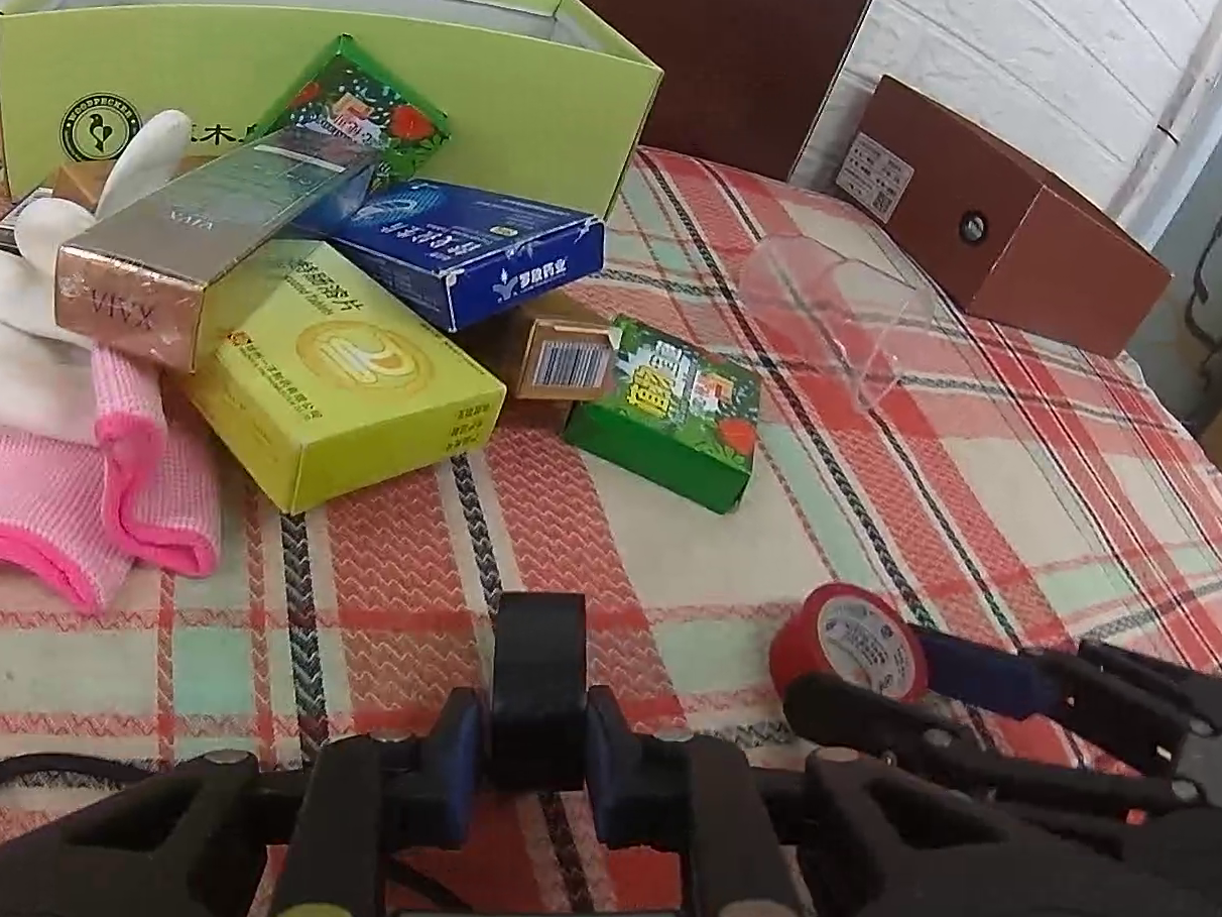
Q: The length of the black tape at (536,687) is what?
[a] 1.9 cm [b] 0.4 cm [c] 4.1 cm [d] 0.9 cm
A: c
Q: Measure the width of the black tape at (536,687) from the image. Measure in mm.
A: 19 mm
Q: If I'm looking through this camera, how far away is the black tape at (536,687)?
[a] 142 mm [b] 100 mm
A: a
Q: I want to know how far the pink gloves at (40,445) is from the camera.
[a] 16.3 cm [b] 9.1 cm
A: a
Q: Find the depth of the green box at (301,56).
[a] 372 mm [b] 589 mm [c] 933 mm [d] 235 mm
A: d
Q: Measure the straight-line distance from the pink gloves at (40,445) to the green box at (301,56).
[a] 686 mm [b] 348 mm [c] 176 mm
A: c
